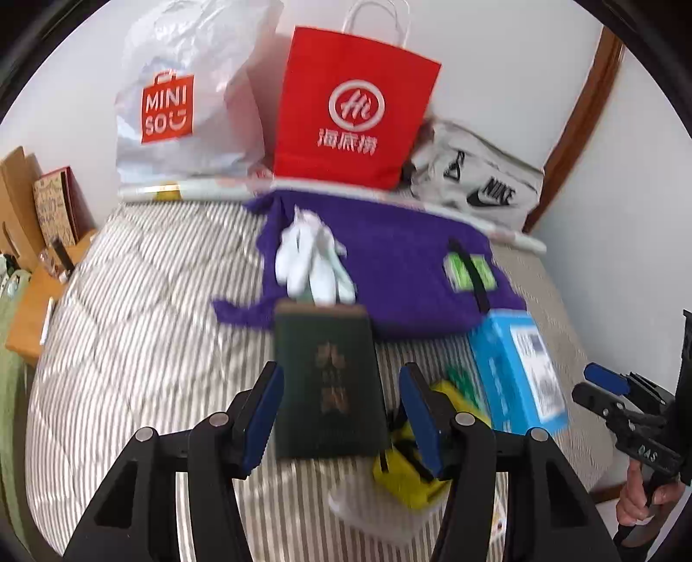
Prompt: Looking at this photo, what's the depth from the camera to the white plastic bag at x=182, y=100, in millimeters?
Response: 220 millimeters

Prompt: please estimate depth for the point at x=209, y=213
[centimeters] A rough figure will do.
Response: 33 centimeters

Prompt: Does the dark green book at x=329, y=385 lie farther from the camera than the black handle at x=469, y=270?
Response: no

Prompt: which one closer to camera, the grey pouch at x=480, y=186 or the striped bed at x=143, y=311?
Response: the striped bed

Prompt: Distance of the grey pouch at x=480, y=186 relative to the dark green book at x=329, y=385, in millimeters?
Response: 459 millimeters

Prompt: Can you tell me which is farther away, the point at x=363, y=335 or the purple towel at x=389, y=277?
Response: the purple towel at x=389, y=277

